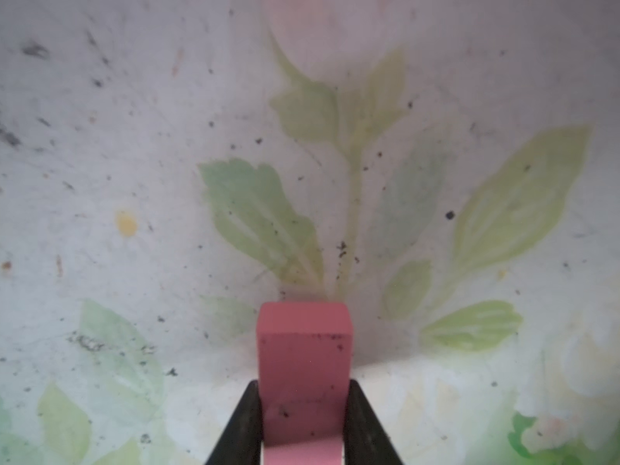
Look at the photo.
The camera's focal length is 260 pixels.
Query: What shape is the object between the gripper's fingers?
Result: A rectangular block
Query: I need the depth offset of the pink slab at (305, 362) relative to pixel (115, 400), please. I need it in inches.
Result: -1.2 inches
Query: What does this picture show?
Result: A pinkish-red block is held between dark gripper fingers above a pale surface printed with green leaves.
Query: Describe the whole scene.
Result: A pale surface with a faded pattern of green leaves and stems fills the view, and it is marked with dark specks and scuffs. At the bottom, two dark gripper fingers sit on either side of a pinkish-red block. Part of a pink shape shows at the top edge.
